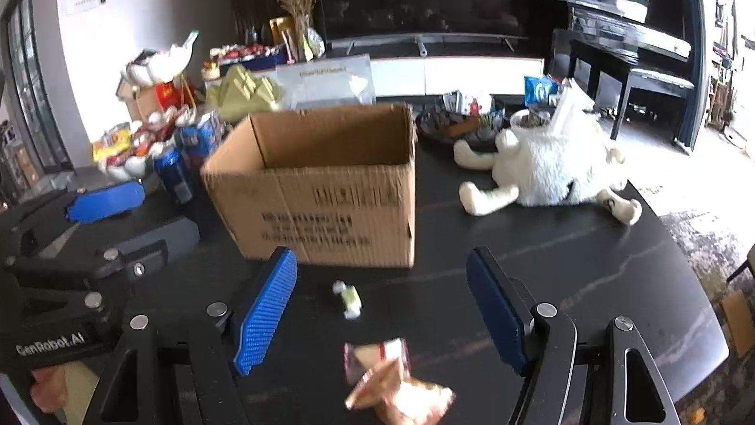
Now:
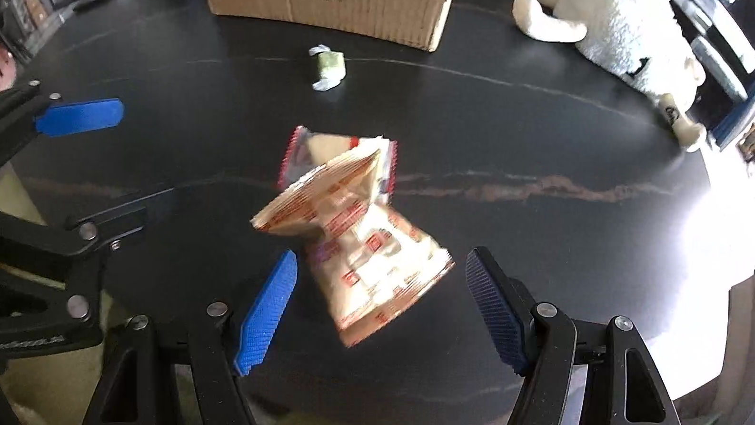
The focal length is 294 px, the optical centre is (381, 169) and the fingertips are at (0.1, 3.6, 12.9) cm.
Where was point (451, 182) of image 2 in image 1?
[442, 351]
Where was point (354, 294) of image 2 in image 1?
[406, 424]
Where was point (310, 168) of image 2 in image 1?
[364, 370]
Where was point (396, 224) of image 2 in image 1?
[417, 385]
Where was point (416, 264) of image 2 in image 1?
[434, 400]
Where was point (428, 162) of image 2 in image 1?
[425, 343]
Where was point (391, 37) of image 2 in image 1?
[382, 266]
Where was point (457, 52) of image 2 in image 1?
[426, 253]
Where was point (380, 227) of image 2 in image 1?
[409, 389]
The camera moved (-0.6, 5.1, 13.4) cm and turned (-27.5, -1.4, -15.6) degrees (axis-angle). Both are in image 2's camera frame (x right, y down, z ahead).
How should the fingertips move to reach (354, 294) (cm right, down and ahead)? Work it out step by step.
Match in image 1: (406, 424)
Lens distortion: too large to triangulate
Depth by eye ≈ 12.4 cm
Right of the camera ≈ -1.2 cm
Down from the camera ≈ 5.6 cm
Offset = (right, down, depth) − fingertips = (-1.2, 5.6, 12.4) − (0.1, 3.6, 12.9) = (-1.3, 2.0, -0.5) cm
If I closed now, would that point be between the fingertips? maybe
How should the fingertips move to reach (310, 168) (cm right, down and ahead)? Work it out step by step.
Match in image 1: (364, 370)
Lens distortion: too large to triangulate
Depth by eye ≈ 15.9 cm
Right of the camera = (x − centre x) × depth ÷ focal length = (310 − 381) × 15.9 ÷ 294 = -3.8 cm
Down from the camera = (y − centre y) × depth ÷ focal length = (168 − 169) × 15.9 ÷ 294 = -0.1 cm
Offset = (right, down, depth) − fingertips = (-3.8, -0.1, 15.9) − (0.1, 3.6, 12.9) = (-3.9, -3.7, 3.0) cm
If I closed now, would that point be between the fingertips? no
